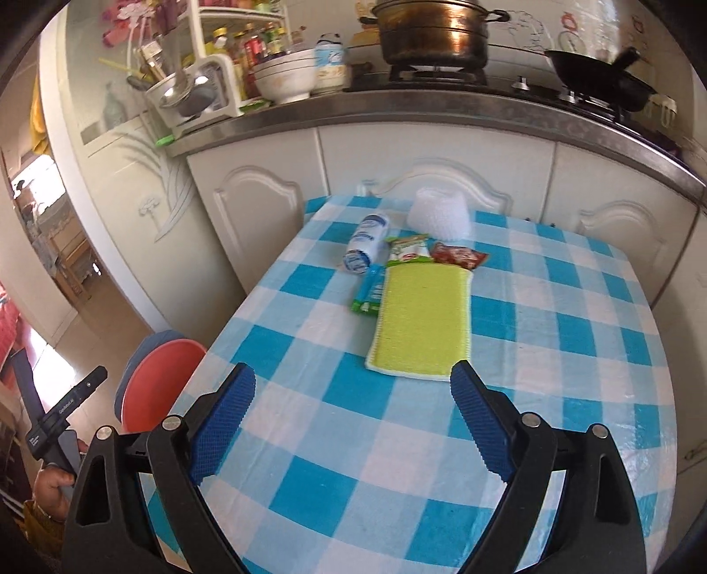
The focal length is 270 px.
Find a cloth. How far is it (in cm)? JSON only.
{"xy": [349, 467], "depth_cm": 18.3}
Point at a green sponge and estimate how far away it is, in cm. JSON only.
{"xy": [423, 337], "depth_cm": 23.5}
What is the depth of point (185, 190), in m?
0.651
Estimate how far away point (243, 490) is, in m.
0.169
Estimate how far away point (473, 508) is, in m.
0.144
